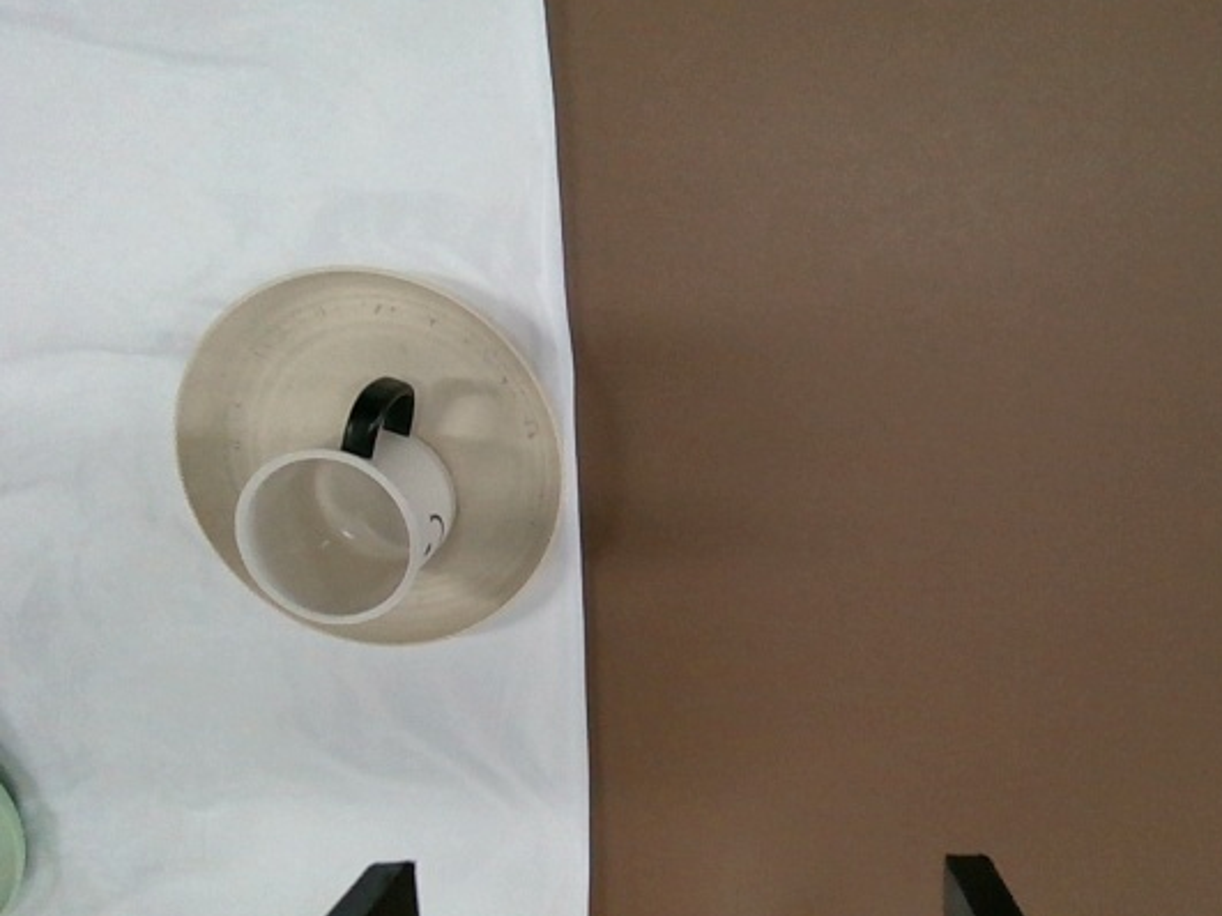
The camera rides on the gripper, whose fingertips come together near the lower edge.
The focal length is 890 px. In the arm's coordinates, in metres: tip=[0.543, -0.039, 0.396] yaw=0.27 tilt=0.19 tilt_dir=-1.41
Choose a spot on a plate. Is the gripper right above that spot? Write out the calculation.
Plate: at (495, 431)
Where the gripper would land: (730, 446)
Gap right in the picture ≈ -0.141 m
Gap up in the picture ≈ 0.013 m
Picture right, in the arm's axes = (cos(yaw), sin(yaw)) = (cos(0.27), sin(0.27)) = (0.964, 0.267)
Picture up, in the arm's axes = (-sin(yaw), cos(yaw)) = (-0.267, 0.964)
Move = gap right · picture right + gap up · picture up = -0.141 · (0.964, 0.267) + 0.013 · (-0.267, 0.964) = (-0.139, -0.025) m
Goal = tip + move = (0.543, -0.039) + (-0.139, -0.025) = (0.404, -0.064) m
Distance to move = √((-0.139)² + (-0.025)²) = 0.141 m
Lined up (within 0.02 m)? 0.141 ≥ 0.02, so no
